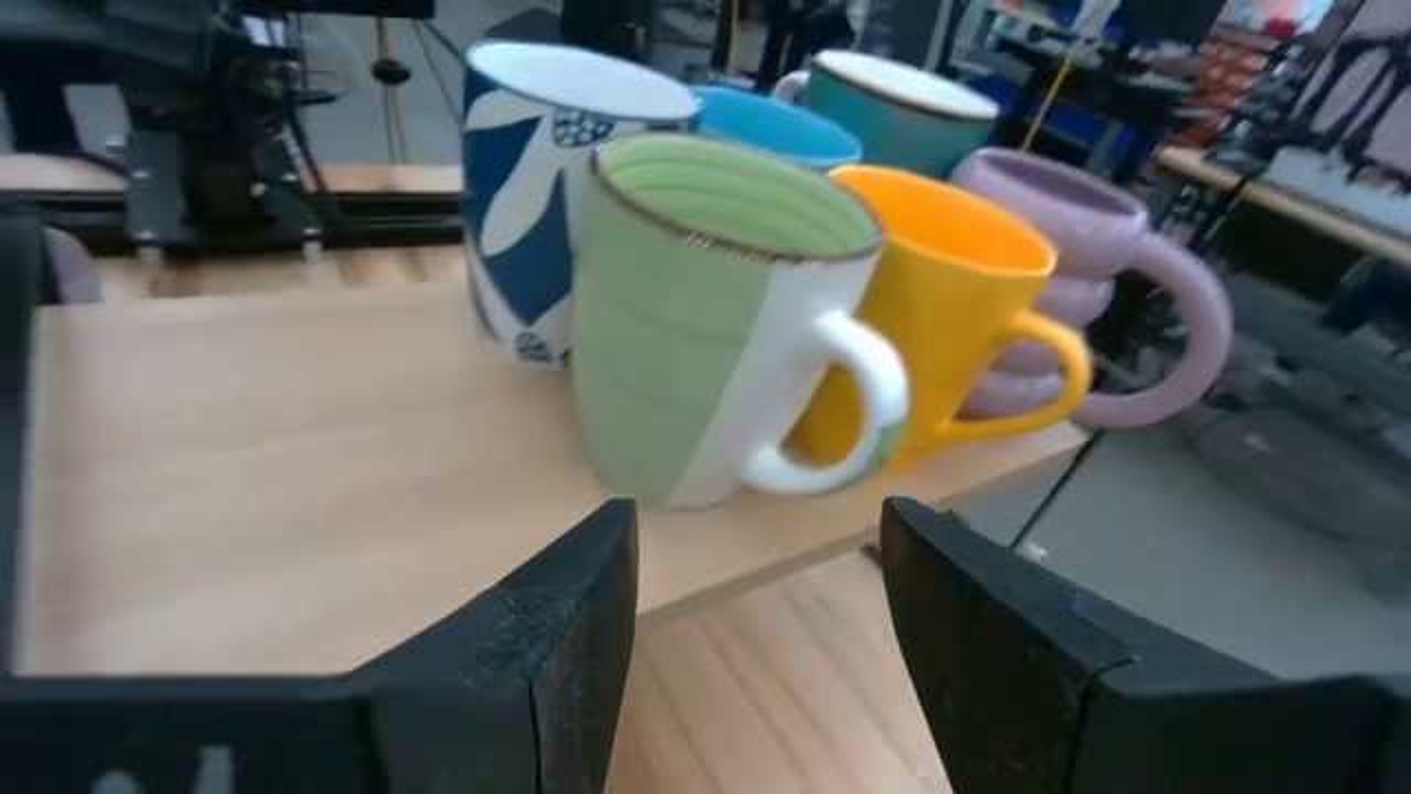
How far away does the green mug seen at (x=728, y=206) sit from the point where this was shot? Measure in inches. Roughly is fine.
Relative to the camera, the green mug seen at (x=728, y=206) sits at a depth of 10 inches.
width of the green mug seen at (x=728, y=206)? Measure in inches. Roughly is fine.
The real width of the green mug seen at (x=728, y=206) is roughly 3 inches.
